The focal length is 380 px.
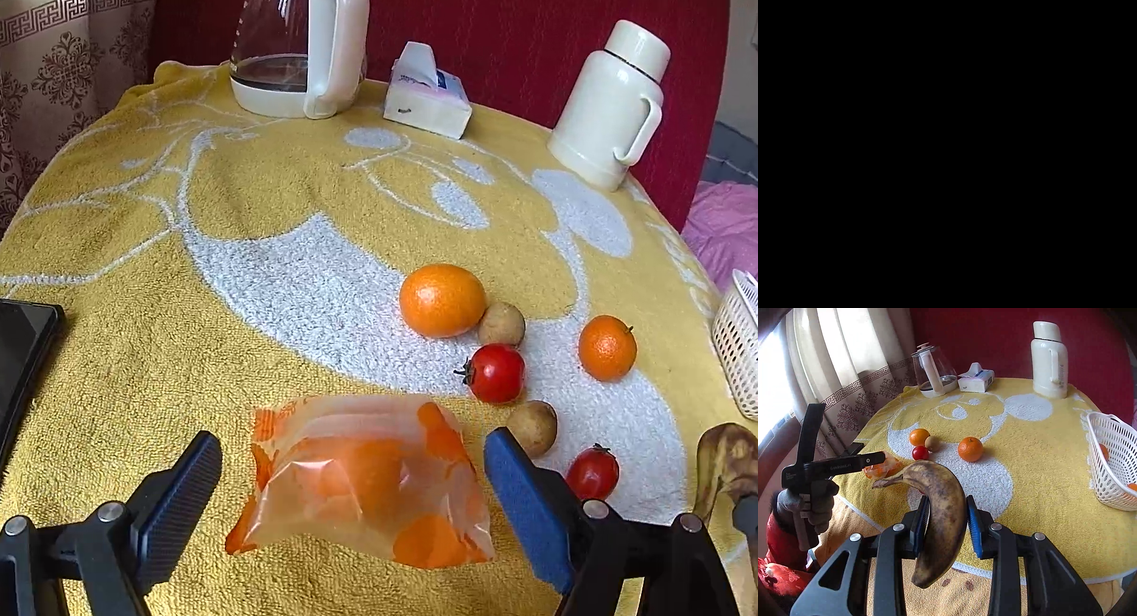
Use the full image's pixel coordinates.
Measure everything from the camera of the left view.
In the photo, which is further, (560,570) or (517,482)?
(517,482)

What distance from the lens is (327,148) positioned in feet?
0.976

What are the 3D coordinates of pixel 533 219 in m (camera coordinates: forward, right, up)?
(0.306, 0.137, 0.079)

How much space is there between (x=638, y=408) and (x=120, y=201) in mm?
380

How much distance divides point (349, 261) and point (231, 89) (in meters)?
0.305

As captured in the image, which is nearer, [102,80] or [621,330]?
[621,330]

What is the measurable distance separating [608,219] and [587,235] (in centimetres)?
7.2

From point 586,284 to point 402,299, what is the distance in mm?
175

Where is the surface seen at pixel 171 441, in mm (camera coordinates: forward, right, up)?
(127, -83, -53)

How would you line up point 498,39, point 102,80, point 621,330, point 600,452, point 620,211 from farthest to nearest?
point 498,39 → point 102,80 → point 620,211 → point 621,330 → point 600,452

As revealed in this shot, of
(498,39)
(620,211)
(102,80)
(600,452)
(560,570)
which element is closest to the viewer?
(560,570)

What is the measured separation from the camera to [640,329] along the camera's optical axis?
0.251 metres

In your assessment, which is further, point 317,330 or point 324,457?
point 317,330

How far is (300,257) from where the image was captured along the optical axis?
212mm

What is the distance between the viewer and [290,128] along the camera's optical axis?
322mm

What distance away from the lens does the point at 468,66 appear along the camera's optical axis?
790mm

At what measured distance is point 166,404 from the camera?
13.7 centimetres

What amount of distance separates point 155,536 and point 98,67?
2.766 ft

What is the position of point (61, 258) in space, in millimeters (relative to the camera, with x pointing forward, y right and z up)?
(169, -195, 35)

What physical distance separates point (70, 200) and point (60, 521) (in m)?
0.224

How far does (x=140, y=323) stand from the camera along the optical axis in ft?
0.516

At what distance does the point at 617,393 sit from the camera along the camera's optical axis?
0.659ft

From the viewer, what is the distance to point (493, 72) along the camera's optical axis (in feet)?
2.610
